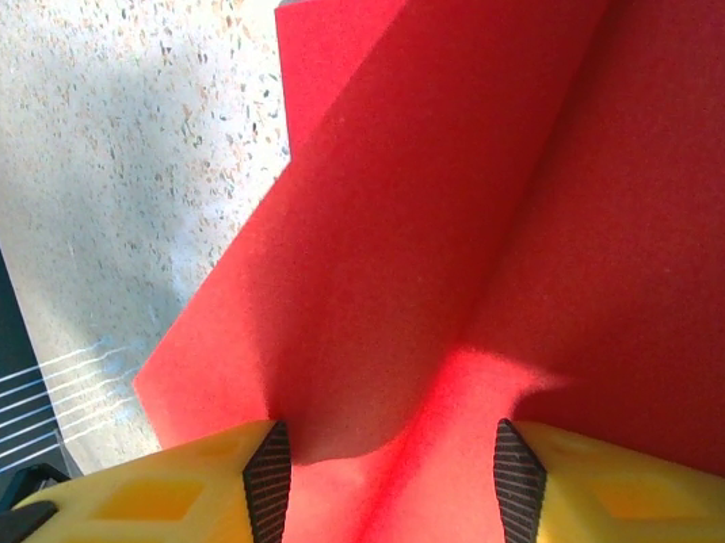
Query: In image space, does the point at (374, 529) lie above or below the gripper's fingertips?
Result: below
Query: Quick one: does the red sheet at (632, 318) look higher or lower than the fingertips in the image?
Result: higher
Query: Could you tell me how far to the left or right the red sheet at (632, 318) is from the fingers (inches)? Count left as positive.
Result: -1.3
